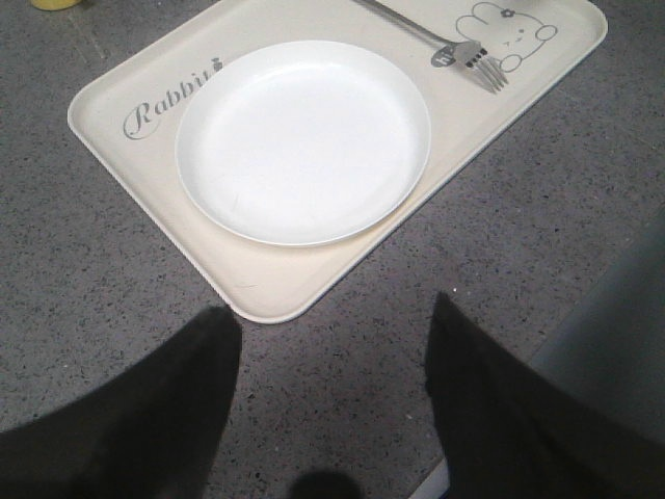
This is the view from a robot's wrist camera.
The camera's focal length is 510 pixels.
[request] The white plate less wide than 44 centimetres? Reply YES or NO.
[reply] YES.
